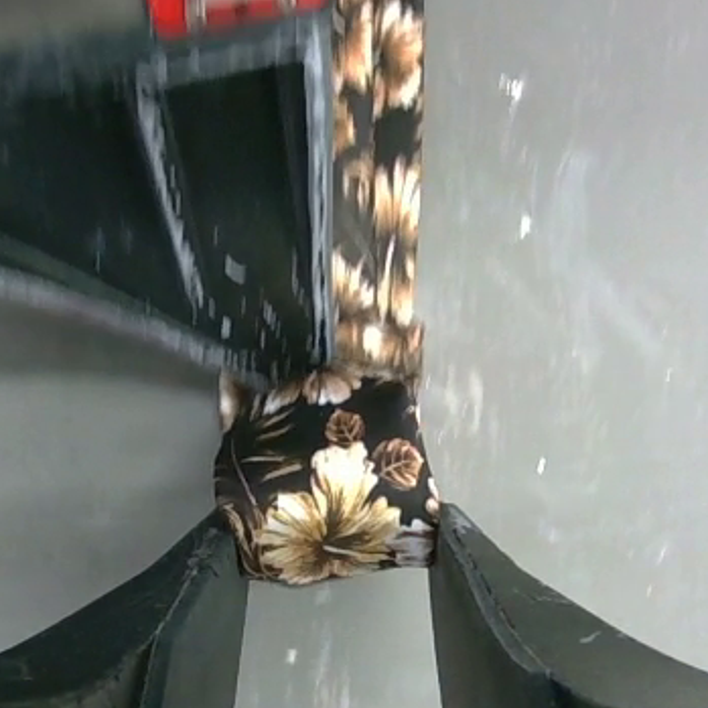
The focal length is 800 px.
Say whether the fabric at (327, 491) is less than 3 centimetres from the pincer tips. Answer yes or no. Yes
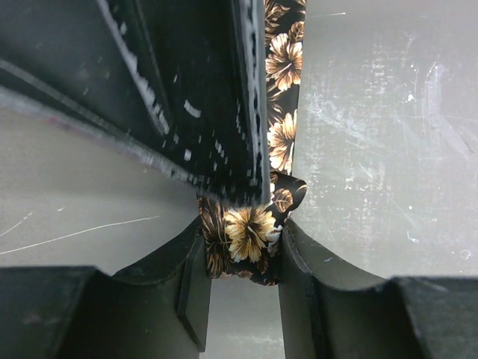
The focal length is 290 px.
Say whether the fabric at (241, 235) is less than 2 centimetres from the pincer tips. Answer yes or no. No
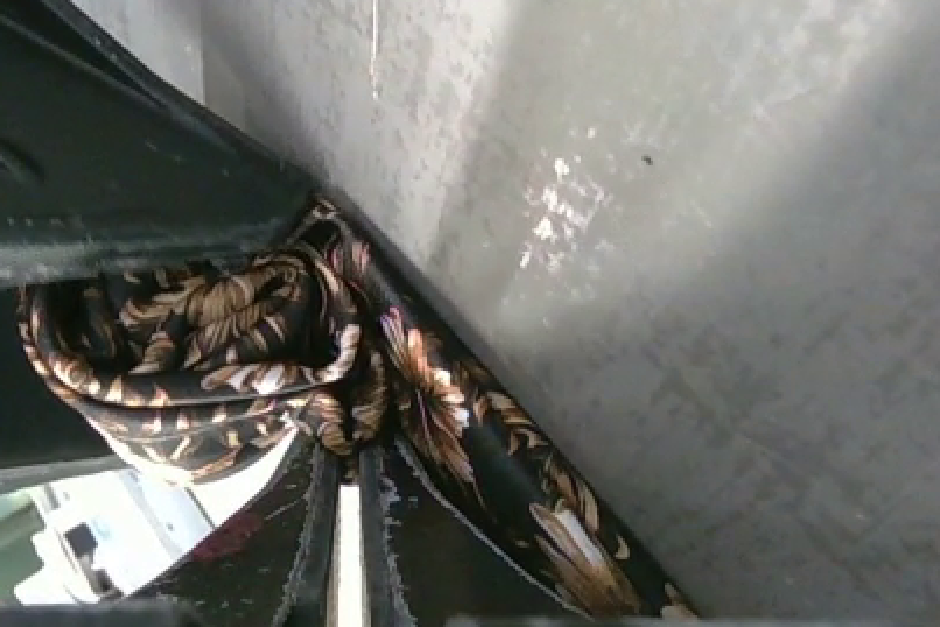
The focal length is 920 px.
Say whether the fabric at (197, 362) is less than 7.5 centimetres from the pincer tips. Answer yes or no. Yes
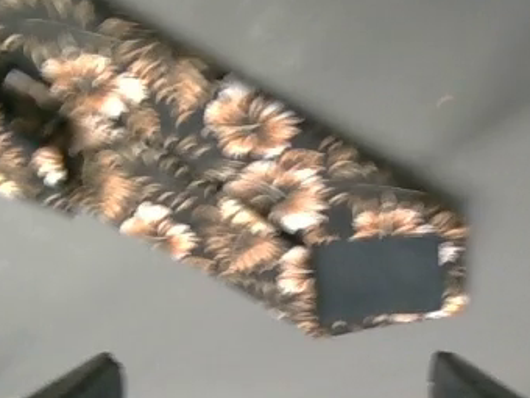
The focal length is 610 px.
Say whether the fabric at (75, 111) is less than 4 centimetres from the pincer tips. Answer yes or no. No
